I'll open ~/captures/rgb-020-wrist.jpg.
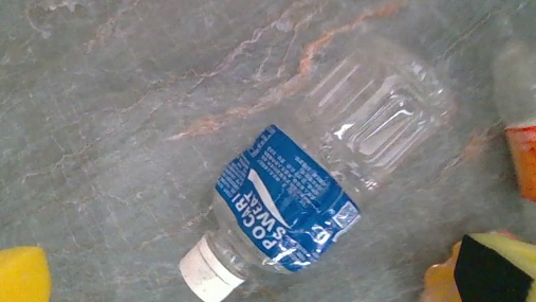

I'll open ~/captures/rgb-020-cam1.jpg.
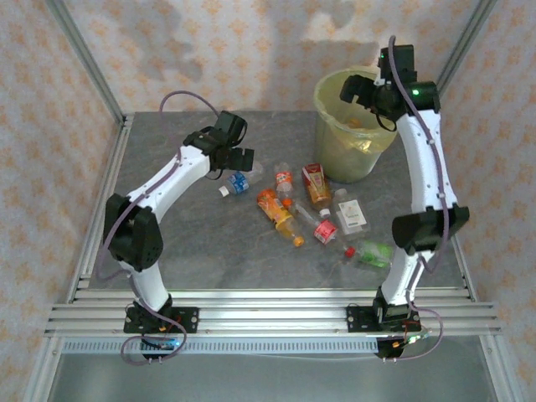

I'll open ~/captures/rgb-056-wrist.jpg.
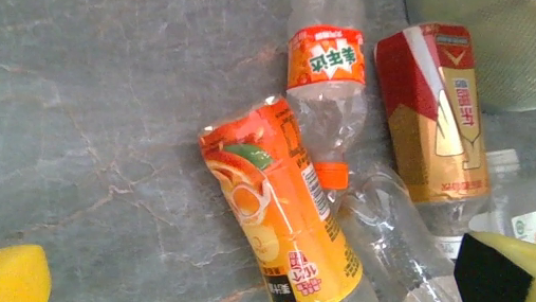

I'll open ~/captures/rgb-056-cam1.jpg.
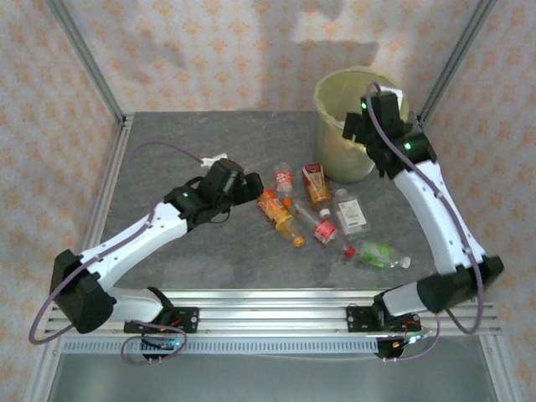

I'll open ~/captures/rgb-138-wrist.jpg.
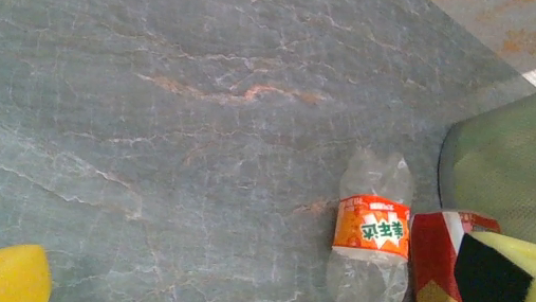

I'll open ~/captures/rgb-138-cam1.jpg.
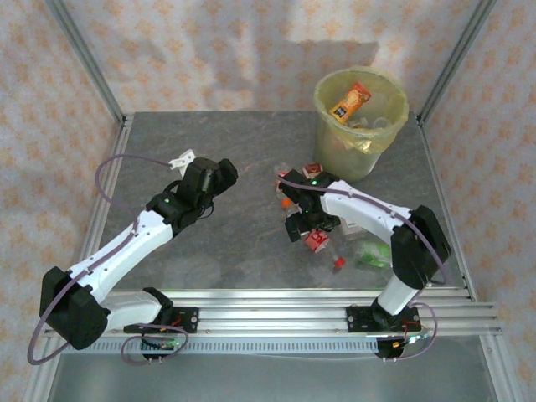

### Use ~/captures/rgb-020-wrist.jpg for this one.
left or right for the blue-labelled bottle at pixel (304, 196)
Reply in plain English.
To center on the blue-labelled bottle at pixel (304, 196), the arm must translate right.

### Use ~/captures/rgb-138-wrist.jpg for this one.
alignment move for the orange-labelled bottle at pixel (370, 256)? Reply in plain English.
The alignment correction needed for the orange-labelled bottle at pixel (370, 256) in the end effector's frame is 90 mm to the right and 166 mm down.

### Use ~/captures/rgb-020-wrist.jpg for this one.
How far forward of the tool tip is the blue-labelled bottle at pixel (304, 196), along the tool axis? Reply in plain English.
Along where the gripper points, the separation between its tips and the blue-labelled bottle at pixel (304, 196) is 86 mm.

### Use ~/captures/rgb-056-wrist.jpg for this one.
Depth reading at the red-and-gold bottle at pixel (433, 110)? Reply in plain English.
In camera coordinates, the red-and-gold bottle at pixel (433, 110) has a depth of 314 mm.

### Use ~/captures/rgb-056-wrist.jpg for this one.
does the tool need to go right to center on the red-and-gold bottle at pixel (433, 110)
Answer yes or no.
yes

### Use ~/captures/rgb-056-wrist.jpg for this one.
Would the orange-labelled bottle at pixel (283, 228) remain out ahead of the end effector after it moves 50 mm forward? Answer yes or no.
yes

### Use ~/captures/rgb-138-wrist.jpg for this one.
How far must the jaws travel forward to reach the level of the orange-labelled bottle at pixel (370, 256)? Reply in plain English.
The approach-axis offset between the TCP and the orange-labelled bottle at pixel (370, 256) is 160 mm.

